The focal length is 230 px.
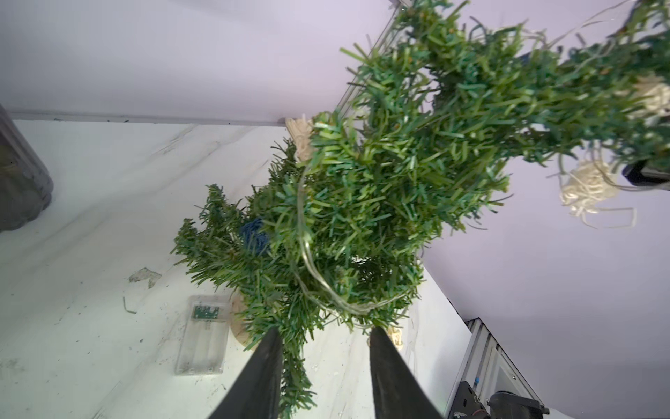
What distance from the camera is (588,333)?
521 mm

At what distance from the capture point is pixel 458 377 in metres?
0.508

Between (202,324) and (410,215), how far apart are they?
31.0 centimetres

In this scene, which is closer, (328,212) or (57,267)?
(328,212)

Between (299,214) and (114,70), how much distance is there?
1.513 feet

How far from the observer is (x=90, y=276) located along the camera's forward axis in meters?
0.282

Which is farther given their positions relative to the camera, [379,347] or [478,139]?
[478,139]

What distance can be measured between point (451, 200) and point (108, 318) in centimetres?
37.5

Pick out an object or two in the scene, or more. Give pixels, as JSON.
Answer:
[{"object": "clear battery box", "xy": [202, 333]}]

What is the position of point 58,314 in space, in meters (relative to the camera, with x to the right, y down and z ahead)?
(-0.292, 0.110, 0.252)

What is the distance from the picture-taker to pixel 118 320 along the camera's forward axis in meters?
0.276

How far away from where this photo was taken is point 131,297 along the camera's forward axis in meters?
0.293

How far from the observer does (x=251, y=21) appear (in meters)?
0.432

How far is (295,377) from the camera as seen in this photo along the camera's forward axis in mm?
191

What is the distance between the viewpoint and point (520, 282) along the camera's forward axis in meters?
0.587

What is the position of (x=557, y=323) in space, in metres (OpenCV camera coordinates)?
(0.540, 0.260, 0.554)

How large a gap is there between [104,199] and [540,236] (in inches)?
32.87

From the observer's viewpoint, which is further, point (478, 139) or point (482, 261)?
point (482, 261)
